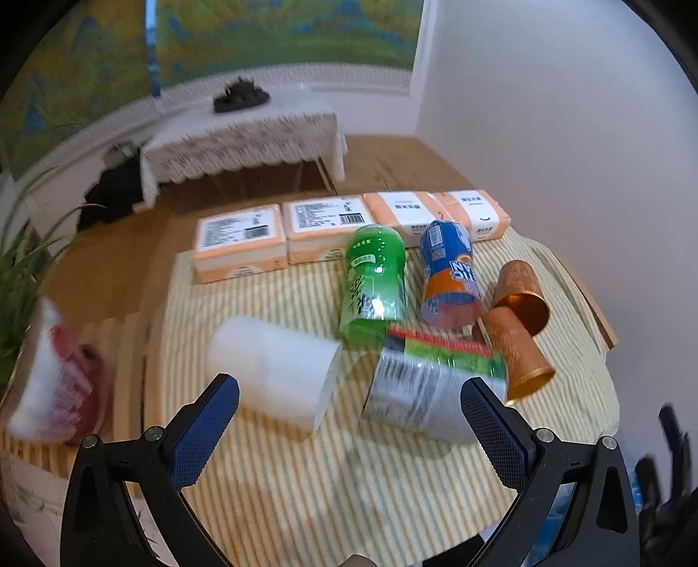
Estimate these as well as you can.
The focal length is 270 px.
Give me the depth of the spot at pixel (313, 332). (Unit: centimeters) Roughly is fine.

27

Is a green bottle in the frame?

Yep

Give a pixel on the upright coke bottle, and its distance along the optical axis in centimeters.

No upright coke bottle in this image

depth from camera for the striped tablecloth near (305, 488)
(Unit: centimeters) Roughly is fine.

17

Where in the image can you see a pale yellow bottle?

Pale yellow bottle not found

